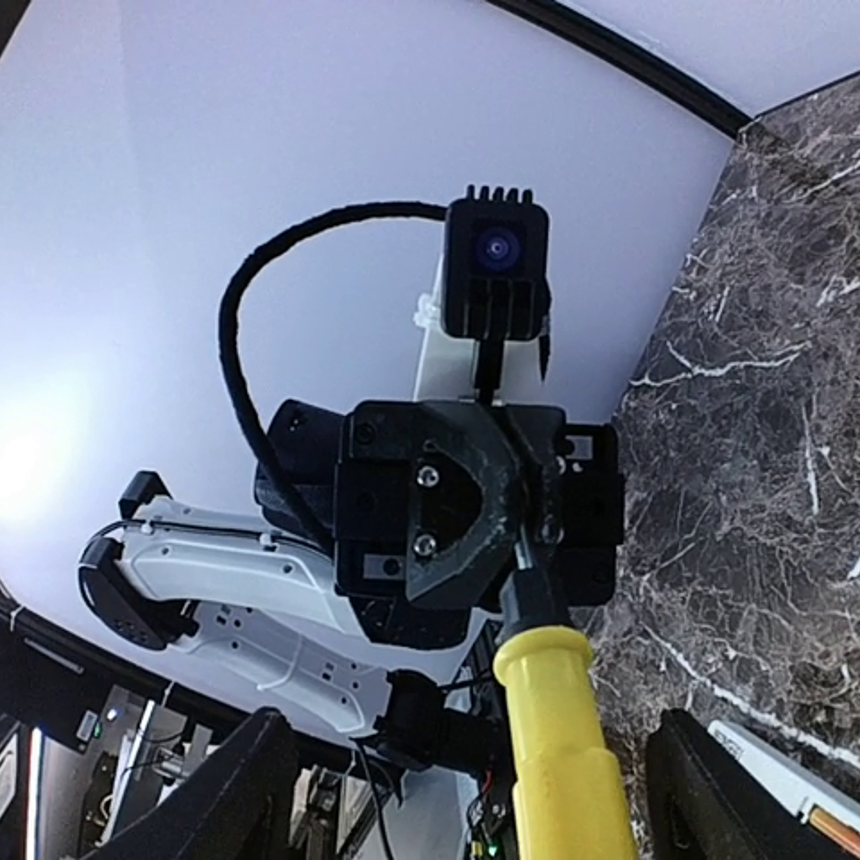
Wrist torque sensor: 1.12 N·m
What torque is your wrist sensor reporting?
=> My wrist torque sensor reads 1.12 N·m.
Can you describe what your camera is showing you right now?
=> I see a white robot arm with a black gripper and a small camera mounted on it, facing me in front of a plain pale panel. A tool with a yellow handle sits between the two arms' grippers, and the tips of my own dark fingers show at the bottom. To the right is a dark, marble-patterned surface with white veins.
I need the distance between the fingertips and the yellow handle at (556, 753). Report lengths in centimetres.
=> 1.6
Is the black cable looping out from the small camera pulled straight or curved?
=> It is curved in a wide arc.
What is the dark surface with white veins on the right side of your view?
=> A marble-patterned surface
